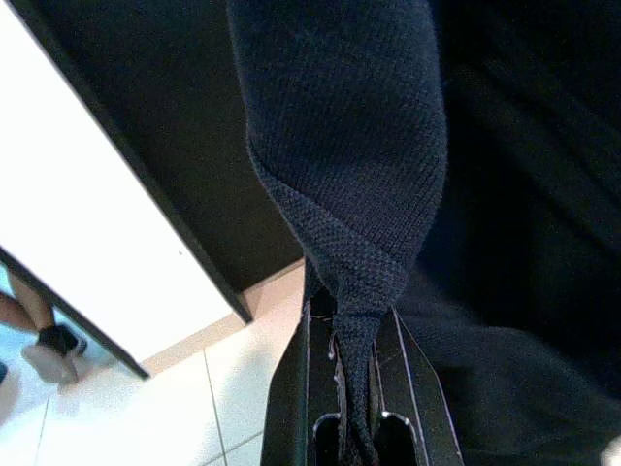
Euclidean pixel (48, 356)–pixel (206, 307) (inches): 19
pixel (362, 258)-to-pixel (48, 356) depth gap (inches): 39
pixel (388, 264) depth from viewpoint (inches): 3
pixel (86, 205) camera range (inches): 32
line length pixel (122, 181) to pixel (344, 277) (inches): 33
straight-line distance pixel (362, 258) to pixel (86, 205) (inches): 35
